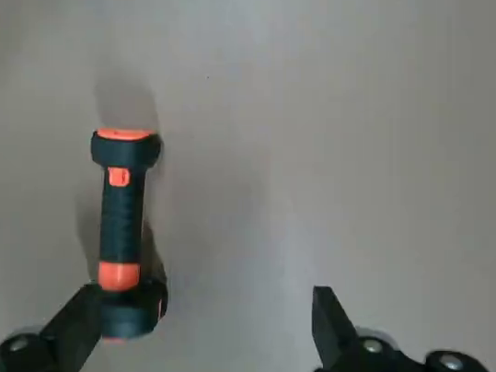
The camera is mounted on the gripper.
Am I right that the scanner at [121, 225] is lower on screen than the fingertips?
No.

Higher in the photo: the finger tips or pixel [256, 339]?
The finger tips are higher in the photo.

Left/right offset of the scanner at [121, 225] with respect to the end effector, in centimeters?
7.6 centimeters to the left, approximately.

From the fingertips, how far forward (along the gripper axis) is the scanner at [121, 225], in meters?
Roughly 0.117 meters.

